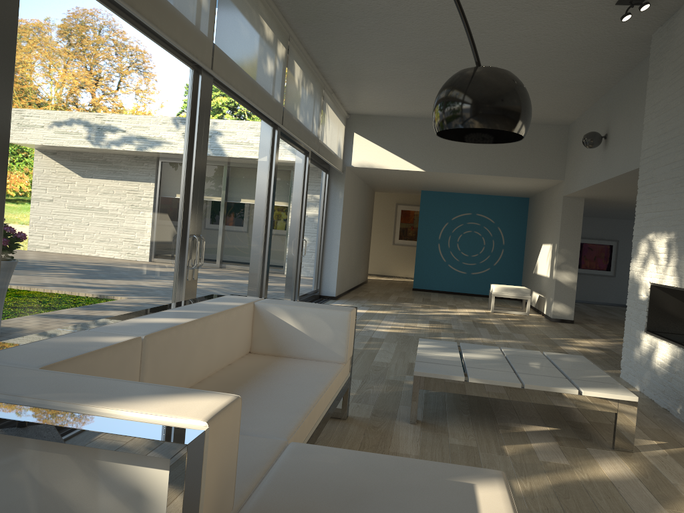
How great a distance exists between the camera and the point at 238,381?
2.60m

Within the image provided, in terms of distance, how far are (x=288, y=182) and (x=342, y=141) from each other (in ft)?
8.96

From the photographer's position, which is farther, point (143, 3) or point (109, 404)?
point (143, 3)

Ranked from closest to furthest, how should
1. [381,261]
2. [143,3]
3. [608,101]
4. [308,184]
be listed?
1. [143,3]
2. [608,101]
3. [308,184]
4. [381,261]

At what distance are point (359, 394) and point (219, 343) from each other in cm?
152

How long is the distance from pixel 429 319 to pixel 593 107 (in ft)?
11.6

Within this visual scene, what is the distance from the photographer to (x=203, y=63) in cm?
388

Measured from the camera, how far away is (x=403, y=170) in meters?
9.63

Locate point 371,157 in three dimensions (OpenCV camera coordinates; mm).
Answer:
(483, -1487, 9616)

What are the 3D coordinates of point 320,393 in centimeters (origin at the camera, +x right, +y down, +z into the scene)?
(-9, 62, 254)

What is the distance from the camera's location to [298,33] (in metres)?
5.96

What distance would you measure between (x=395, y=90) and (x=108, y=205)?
5.57m

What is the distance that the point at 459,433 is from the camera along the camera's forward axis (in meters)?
3.32

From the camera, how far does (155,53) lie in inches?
133

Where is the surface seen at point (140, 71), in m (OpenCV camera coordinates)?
(-1.10, -0.97, 3.23)

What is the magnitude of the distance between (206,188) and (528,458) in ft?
9.03

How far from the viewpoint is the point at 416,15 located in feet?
17.2

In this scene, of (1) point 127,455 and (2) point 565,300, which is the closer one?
(1) point 127,455

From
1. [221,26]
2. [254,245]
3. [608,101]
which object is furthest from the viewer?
[608,101]

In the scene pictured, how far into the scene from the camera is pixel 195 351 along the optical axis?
96.5 inches

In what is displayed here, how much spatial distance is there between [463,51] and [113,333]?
5130 mm

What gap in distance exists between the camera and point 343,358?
124 inches

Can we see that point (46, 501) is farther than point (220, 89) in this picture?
No
